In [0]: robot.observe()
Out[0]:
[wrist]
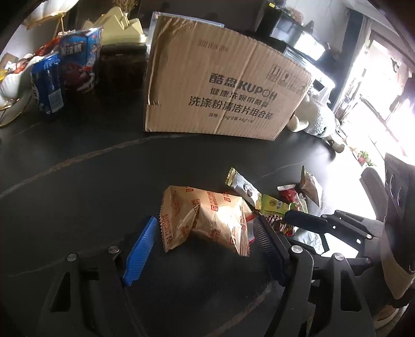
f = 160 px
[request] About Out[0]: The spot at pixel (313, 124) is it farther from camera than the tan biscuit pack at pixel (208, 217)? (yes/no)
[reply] yes
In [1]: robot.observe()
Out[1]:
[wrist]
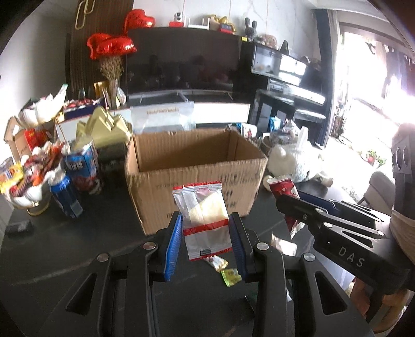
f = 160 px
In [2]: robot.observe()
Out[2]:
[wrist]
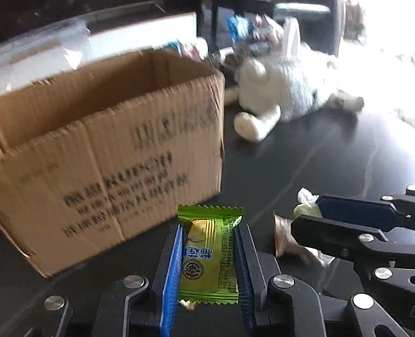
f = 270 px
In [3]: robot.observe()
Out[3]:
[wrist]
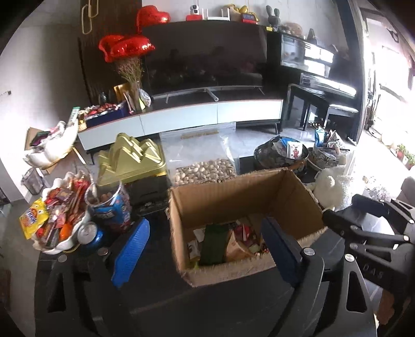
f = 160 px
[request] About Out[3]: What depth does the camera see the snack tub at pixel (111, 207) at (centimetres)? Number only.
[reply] 27.8
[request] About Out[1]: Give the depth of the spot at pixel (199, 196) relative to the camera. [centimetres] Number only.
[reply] 12.7
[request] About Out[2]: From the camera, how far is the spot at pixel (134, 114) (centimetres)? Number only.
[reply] 19.0
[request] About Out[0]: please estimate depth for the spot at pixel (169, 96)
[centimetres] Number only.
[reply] 16.1
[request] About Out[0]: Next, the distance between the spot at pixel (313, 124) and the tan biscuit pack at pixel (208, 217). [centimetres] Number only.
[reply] 42.9
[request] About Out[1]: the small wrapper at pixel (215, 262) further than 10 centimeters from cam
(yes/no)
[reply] yes
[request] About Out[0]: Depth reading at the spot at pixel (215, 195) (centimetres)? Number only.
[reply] 14.4
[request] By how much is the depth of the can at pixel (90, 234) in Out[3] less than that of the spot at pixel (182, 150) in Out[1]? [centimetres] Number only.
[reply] 12.1
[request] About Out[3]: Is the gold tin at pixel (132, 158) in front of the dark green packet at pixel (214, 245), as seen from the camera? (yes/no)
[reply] no
